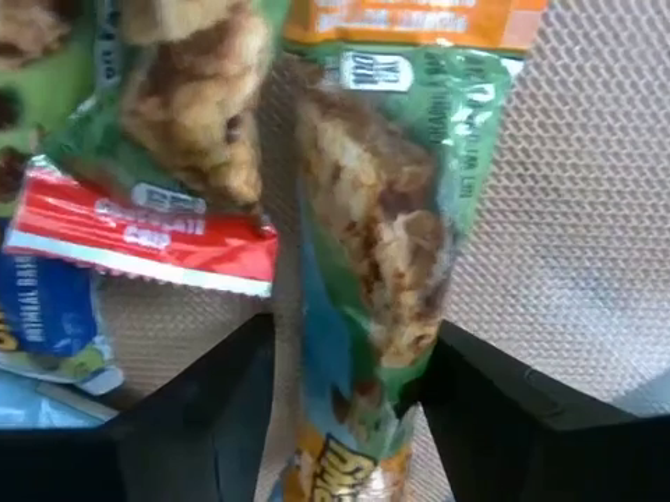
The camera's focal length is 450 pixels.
### Give the depth of the spot at (352,445) relative to the camera.
Somewhere near 9.1 cm.

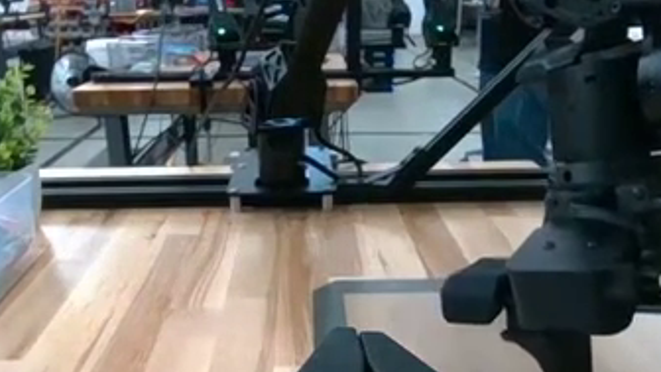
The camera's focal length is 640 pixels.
### Give the depth of the spot at (260,315) relative to the camera.
Somewhere near 51.3 cm.

